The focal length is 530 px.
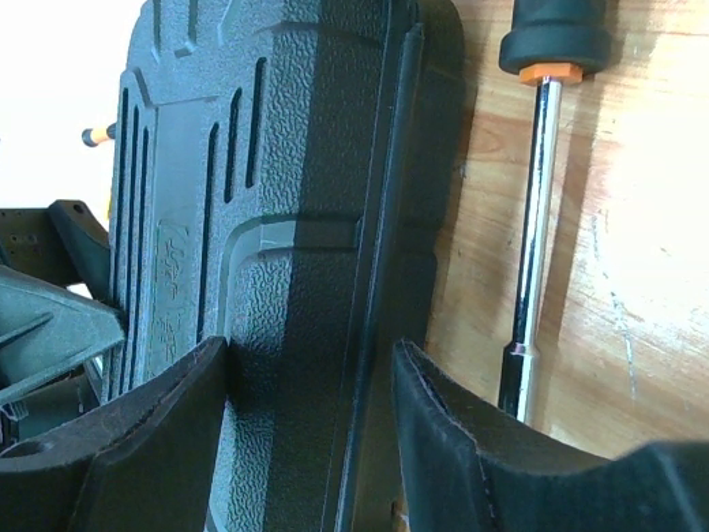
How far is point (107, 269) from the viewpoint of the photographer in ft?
0.982

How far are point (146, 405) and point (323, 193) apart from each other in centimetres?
6.5

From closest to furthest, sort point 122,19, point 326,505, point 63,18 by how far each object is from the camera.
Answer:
point 326,505, point 122,19, point 63,18

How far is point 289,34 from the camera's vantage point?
12.6 centimetres

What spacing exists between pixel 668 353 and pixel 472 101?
89 mm

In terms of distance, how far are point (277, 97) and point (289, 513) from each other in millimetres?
109

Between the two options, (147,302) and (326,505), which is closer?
(326,505)

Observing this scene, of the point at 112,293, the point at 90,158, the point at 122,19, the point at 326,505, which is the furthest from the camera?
the point at 90,158

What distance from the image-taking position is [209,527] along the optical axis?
0.149 m

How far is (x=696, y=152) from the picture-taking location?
0.118 metres

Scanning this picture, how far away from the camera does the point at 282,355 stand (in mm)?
132

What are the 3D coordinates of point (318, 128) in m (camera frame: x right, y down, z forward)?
(-0.009, -0.033, 0.127)

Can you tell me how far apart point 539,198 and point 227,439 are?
0.339 feet

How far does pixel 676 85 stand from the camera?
0.121 meters

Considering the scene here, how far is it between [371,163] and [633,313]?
2.85 inches

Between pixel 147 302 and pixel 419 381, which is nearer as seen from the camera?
pixel 419 381

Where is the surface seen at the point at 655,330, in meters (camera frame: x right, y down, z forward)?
(0.069, 0.015, 0.123)

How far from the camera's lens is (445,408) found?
9.4cm

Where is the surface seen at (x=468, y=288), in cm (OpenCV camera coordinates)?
(3.5, 0.7, 16.3)

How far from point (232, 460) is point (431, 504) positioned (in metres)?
0.067

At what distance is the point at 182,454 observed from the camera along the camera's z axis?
0.098 metres

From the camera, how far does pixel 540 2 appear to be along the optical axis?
0.396 ft

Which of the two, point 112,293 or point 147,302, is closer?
point 147,302
